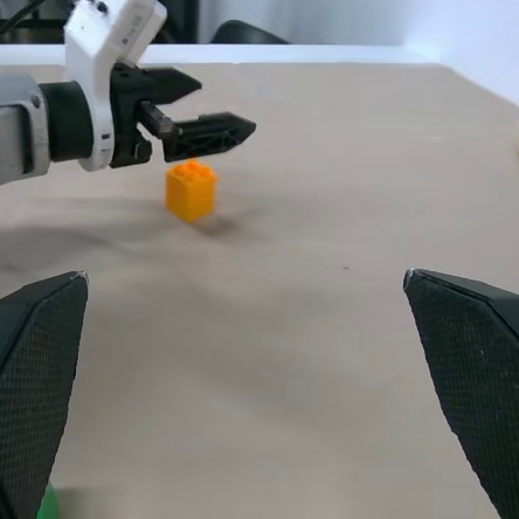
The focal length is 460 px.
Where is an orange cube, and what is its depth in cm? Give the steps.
Pixel: (192, 187)
Edge pixels: (165, 191), (215, 191)
Span in pixels = 215 - 165 = 50 px
True span ≈ 4.1 cm
Distance = focal length · true span / span in pixels = 460 · 4.1 / 50 = 37.7 cm
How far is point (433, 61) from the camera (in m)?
0.821
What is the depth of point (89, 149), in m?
0.284
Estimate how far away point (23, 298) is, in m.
0.078
